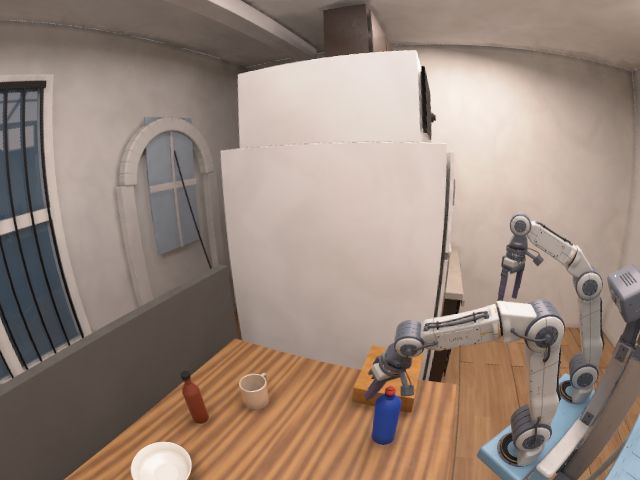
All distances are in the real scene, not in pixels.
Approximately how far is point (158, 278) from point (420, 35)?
10.968 ft

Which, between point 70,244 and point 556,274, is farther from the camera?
point 556,274

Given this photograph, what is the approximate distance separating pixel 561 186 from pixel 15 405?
393.9 cm

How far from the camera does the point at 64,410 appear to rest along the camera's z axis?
57.1 cm

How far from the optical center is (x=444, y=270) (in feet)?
3.773

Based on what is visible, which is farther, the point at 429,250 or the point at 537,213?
the point at 537,213

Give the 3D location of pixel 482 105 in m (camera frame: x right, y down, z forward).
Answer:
(1.610, -1.333, 2.533)

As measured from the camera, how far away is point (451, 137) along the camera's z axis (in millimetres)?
2751

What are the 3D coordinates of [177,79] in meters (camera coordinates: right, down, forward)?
(-1.357, -1.528, 2.417)

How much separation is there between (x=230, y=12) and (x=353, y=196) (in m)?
1.559

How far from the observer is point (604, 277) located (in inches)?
93.45

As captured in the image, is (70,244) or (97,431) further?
(70,244)

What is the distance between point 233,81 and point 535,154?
11.192 ft

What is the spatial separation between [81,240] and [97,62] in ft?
4.483

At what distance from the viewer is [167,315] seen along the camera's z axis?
99.8cm

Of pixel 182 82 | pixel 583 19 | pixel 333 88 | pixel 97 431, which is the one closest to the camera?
pixel 97 431

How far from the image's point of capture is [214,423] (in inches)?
31.92

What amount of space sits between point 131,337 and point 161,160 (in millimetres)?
1960

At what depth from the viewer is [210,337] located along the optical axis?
4.027 feet

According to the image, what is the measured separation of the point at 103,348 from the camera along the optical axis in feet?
2.414

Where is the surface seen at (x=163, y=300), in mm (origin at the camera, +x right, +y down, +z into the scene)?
(-561, 217, 983)

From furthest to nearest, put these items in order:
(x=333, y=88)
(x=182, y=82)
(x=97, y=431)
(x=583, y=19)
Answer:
(x=182, y=82)
(x=583, y=19)
(x=333, y=88)
(x=97, y=431)

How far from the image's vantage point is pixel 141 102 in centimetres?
210.6
